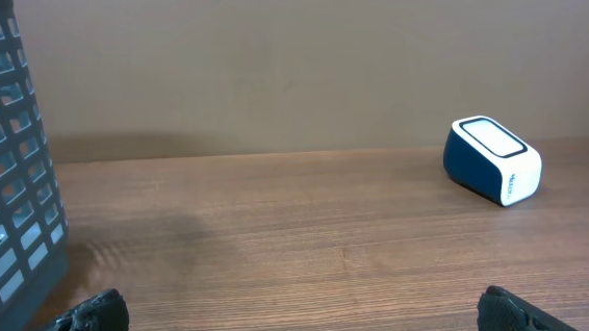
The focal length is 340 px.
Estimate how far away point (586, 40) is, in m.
0.583
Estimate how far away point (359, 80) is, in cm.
59.1
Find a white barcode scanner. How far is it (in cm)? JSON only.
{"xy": [491, 160], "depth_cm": 45.0}
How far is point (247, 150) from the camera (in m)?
0.640
